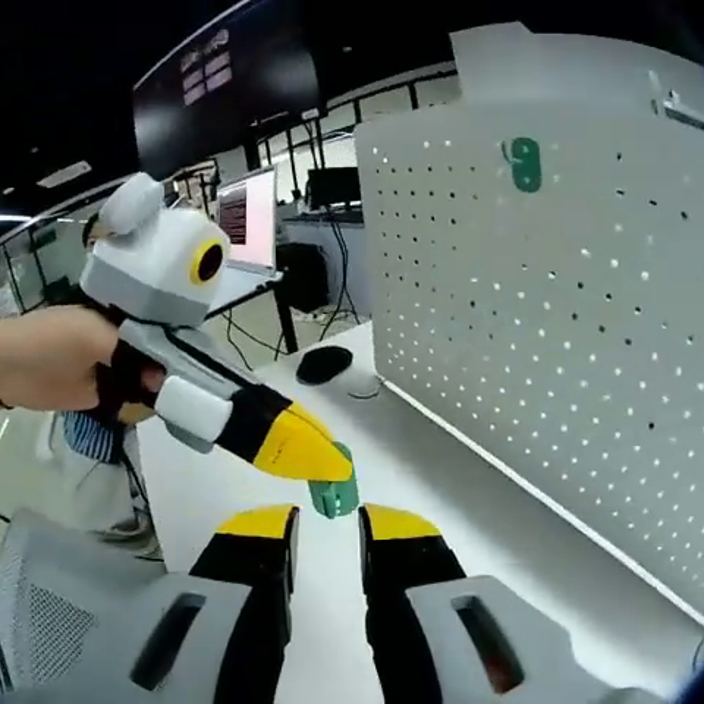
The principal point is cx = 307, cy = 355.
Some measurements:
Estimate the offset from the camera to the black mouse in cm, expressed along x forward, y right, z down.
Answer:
(52.2, -0.1, 0.6)
